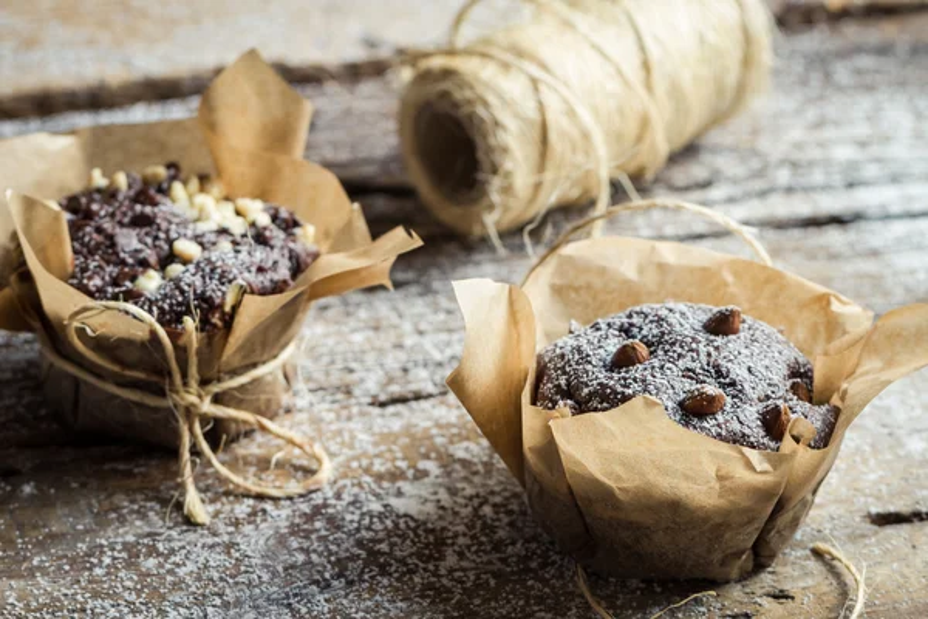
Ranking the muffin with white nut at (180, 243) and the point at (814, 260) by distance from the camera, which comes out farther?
The point at (814, 260).

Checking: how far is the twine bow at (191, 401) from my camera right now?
Approximately 41.3 cm.

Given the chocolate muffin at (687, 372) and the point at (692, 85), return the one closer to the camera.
The chocolate muffin at (687, 372).

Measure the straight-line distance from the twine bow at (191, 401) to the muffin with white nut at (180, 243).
Approximately 3.9 cm.

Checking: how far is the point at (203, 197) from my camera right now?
Approximately 44.3 cm.

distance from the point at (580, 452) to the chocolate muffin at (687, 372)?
Approximately 3.7 cm.

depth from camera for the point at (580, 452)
Approximately 36.6 cm.

